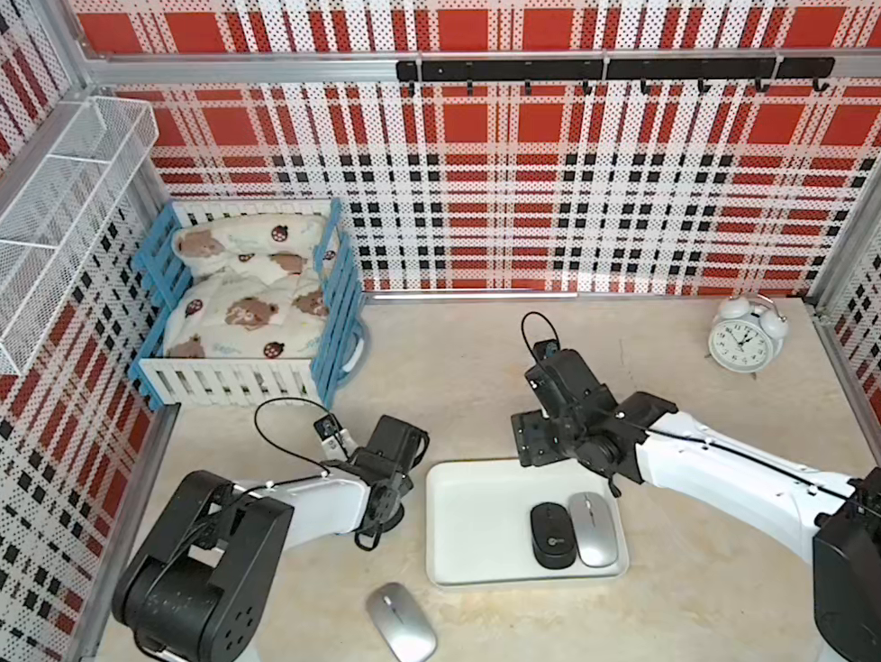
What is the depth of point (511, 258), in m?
1.242
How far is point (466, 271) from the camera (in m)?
1.274
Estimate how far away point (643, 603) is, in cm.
88.5
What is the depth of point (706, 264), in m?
1.235
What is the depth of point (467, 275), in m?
1.275
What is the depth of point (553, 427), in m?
0.776
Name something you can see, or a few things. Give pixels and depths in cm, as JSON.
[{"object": "bear print blanket", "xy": [214, 314], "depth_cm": 108.8}, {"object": "blue white toy crib", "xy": [238, 301], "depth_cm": 109.1}, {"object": "bear print pillow", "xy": [287, 244], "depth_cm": 109.5}, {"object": "white twin-bell alarm clock", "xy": [747, 336], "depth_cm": 106.5}]
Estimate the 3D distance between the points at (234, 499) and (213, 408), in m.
0.597
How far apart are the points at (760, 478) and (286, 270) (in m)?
0.880
